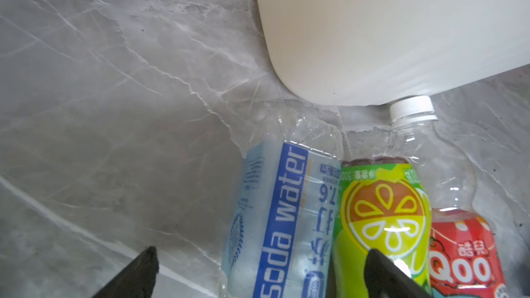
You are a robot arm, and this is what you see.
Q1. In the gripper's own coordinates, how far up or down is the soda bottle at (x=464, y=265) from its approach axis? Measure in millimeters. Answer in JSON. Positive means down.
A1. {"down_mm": 46}

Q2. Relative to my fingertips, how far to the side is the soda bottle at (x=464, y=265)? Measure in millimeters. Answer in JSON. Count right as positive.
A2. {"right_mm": 133}

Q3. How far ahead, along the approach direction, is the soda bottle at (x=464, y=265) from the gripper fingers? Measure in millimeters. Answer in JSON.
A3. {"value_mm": 31}

